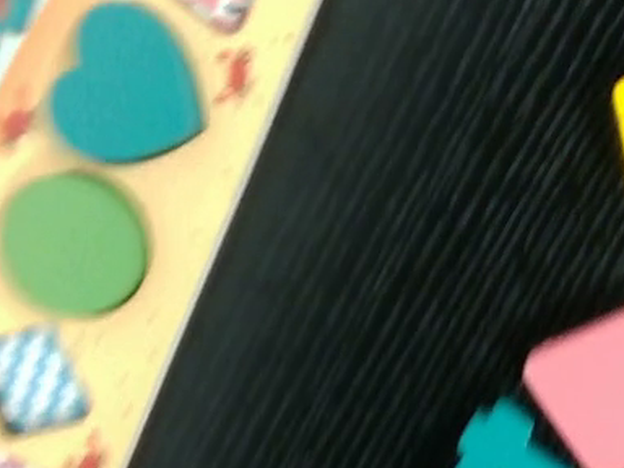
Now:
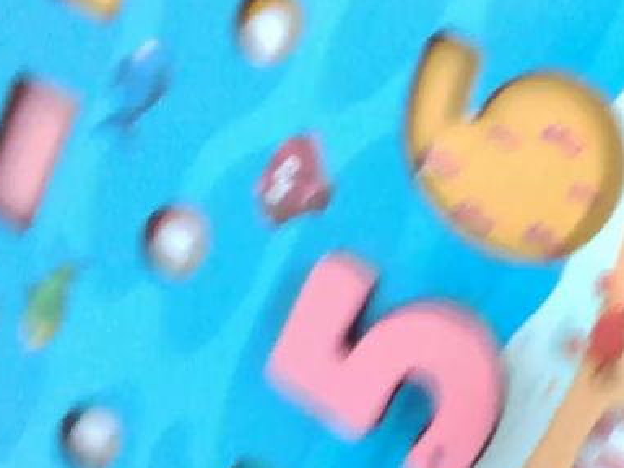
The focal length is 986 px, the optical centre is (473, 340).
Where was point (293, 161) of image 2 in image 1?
out of view
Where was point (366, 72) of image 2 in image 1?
out of view
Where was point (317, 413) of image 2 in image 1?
out of view
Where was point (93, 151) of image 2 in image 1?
out of view
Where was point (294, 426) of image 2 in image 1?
out of view
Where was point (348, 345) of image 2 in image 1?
out of view
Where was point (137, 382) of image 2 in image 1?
out of view
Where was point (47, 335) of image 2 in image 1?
out of view
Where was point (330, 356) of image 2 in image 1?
out of view
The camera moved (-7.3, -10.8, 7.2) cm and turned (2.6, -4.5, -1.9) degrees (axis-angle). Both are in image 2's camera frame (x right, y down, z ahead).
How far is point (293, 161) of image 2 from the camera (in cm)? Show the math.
Same point in image 1: out of view, so can't triangulate
Depth by eye ≈ 16.7 cm
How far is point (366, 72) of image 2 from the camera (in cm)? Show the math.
Same point in image 1: out of view, so can't triangulate
Depth by eye ≈ 16.4 cm
